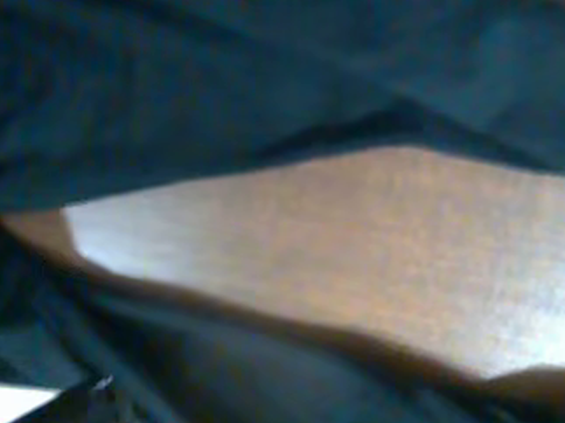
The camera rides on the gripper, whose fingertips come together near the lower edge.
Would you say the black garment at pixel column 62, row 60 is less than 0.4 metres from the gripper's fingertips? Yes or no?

yes

